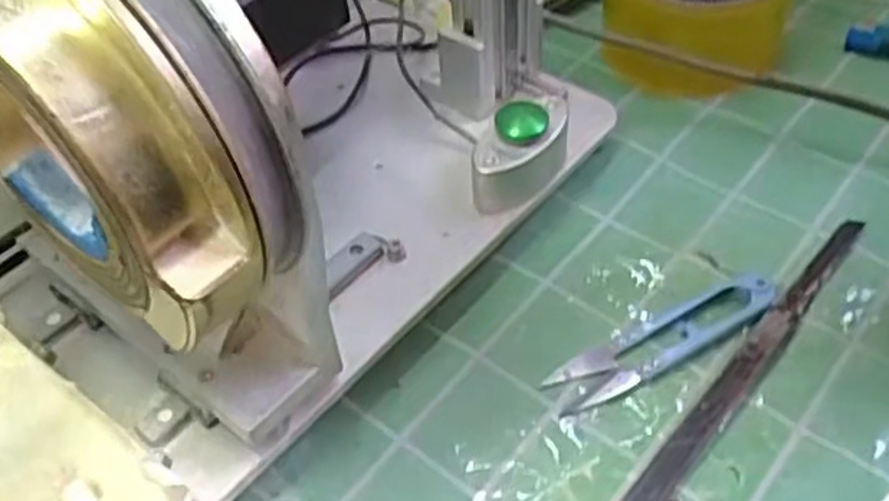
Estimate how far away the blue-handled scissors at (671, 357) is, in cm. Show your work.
Opposite edges: (564, 409), (776, 294)
Actual size across the line of sight ≈ 9.7 cm
Size in pixels = sqrt((776 - 564)^2 + (409 - 294)^2) = 241 px
Focal length ≈ 880 px
Distance from the camera = focal length * actual size / size in pixels = 880 * 9.7 / 241 = 35.4 cm
